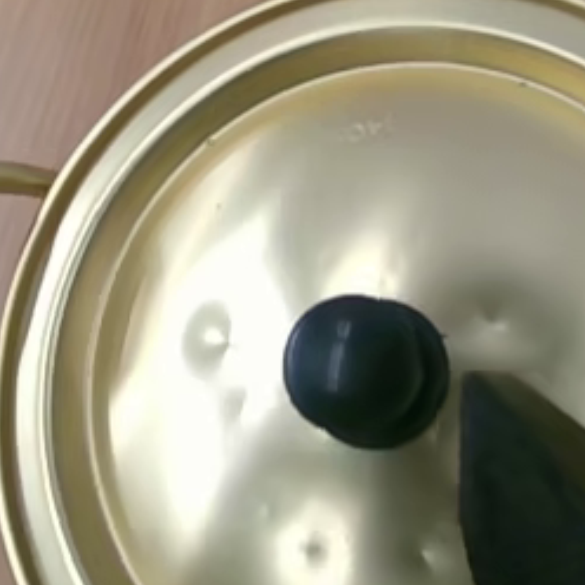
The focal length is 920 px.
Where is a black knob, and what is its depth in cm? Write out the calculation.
Location: (364, 373)
Edge pixels: (366, 296), (366, 449)
Size in pixels = 449 - 296 = 153 px
Actual size ≈ 2.7 cm
Depth = focal length * actual size / size in pixels = 920 * 2.7 / 153 = 16.2 cm
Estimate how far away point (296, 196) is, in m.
0.194
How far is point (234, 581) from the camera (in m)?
0.175
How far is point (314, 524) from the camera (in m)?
0.172
